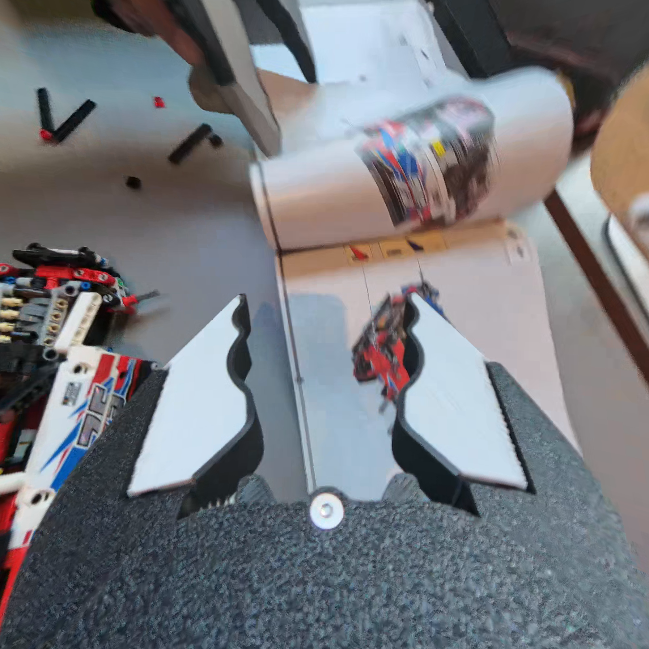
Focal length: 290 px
Looking through the camera, the colourful car at 414,172 is about 0.17 m away.
The camera's distance to the instruction booklet at 470,277 comes out to 0.20 m.
The Euclidean distance from the colourful car at 414,172 to point 112,438 measures 0.19 m.
